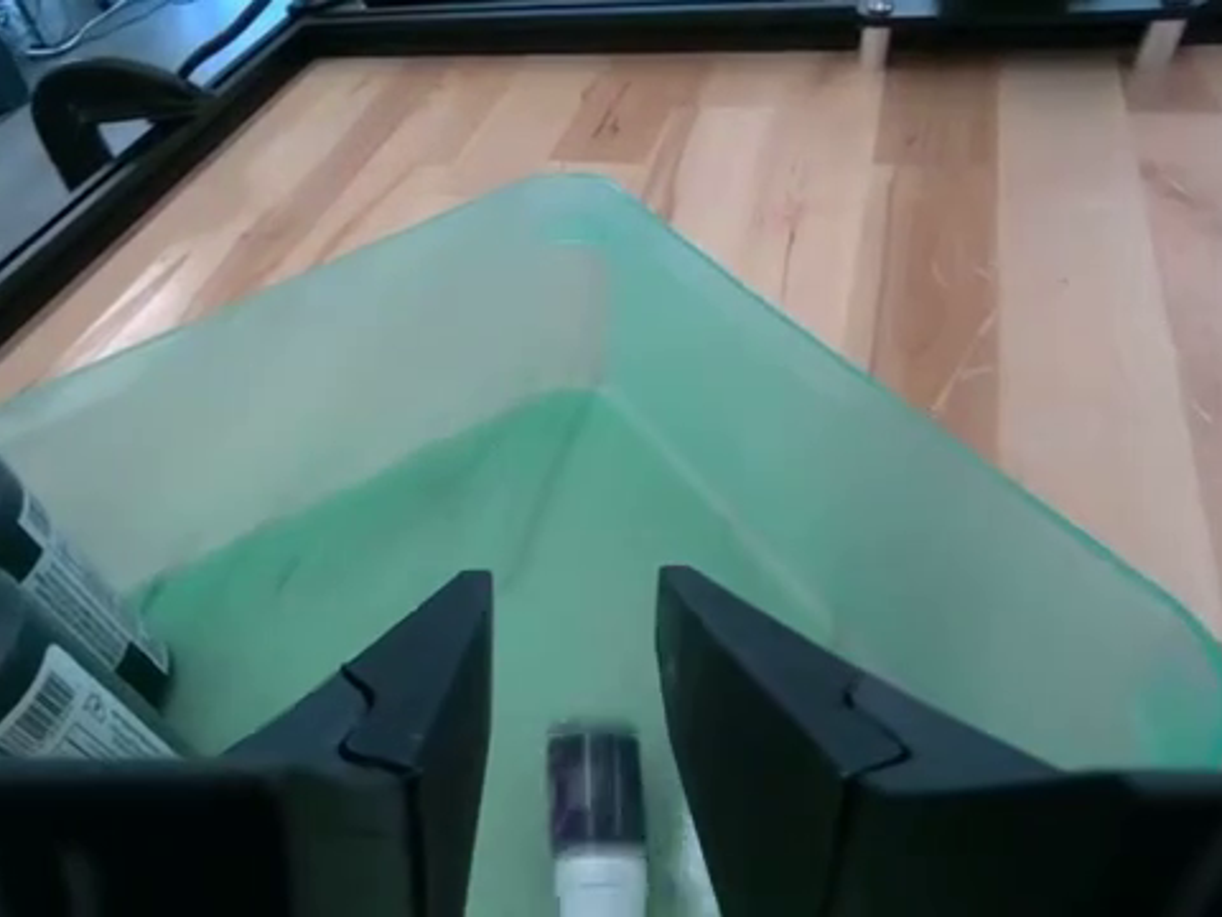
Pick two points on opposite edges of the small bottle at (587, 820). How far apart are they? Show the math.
Real size ≈ 1.7 cm
Endpoints: (550, 822), (641, 818)
Size in the image = √((641 - 550)² + (822 - 818)²) = 91 px
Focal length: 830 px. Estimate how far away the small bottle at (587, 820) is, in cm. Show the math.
Depth = focal length · real size / size in the image = 830 · 1.7 / 91 = 15.5 cm
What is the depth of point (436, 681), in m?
0.073
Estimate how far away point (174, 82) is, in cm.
40.0
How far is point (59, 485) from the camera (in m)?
0.208
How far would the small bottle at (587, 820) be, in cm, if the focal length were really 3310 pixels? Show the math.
Depth = focal length · real size / size in the image = 3310 · 1.7 / 91 = 61.8 cm
